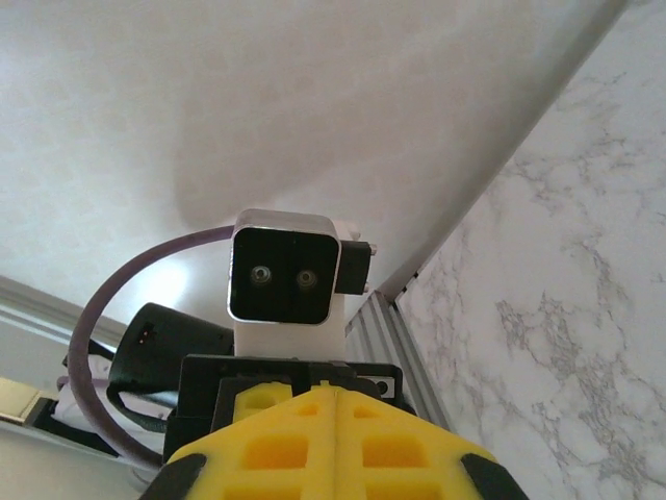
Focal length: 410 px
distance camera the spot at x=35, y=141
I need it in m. About 0.526 m
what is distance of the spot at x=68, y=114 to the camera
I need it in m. About 0.514 m
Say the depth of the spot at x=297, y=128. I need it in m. About 0.557 m
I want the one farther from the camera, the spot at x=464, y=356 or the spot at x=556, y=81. The spot at x=556, y=81
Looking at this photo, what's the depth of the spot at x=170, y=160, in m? About 0.557 m
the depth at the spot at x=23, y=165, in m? About 0.539 m
